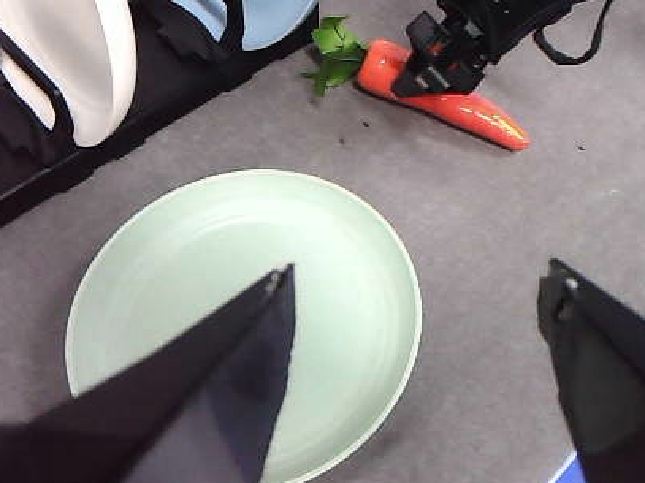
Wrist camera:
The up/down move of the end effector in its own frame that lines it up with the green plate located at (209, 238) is 15.1 centimeters down.
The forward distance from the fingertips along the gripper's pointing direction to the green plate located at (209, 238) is 30.8 centimeters.
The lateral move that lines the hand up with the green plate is 13.7 centimeters left.
